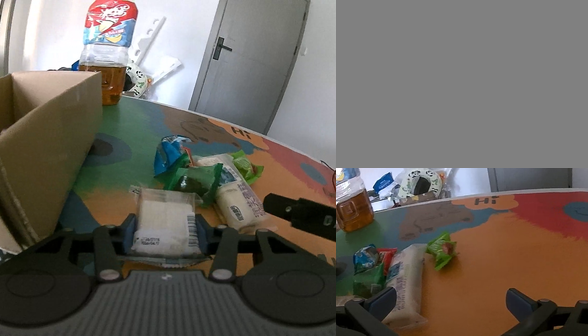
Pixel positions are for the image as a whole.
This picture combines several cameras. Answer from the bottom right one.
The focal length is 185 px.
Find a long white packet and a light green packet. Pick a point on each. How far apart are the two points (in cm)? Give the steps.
Long white packet: pixel (408, 279), depth ≈ 19.1 cm
Light green packet: pixel (442, 250), depth ≈ 23.4 cm
Gap in the image plane ≈ 4.6 cm
Depth gap = 23.4 - 19.1 = 4.3 cm
Straight-line distance = √(gap in the image plane² + depth gap²) = √(4.6² + 4.3²) = 6.3 cm
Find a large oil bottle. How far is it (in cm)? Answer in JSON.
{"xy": [346, 190], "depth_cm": 39.8}
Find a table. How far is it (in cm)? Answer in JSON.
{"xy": [519, 255], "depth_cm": 22.7}
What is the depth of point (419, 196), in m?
1.654
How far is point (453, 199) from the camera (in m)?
0.462
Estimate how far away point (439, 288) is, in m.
0.212
